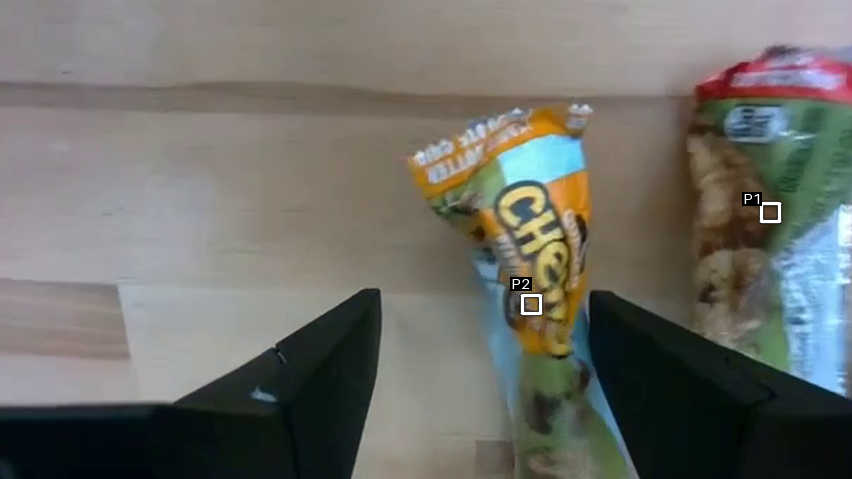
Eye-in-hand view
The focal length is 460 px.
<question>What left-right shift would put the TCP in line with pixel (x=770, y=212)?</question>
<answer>right by 5.9 centimeters</answer>
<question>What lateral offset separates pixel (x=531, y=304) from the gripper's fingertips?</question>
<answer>right by 0.7 centimeters</answer>
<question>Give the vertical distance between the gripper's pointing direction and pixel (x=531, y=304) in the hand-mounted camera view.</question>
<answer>up by 1.1 centimeters</answer>
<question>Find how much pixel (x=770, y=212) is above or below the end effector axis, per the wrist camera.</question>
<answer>up by 2.6 centimeters</answer>
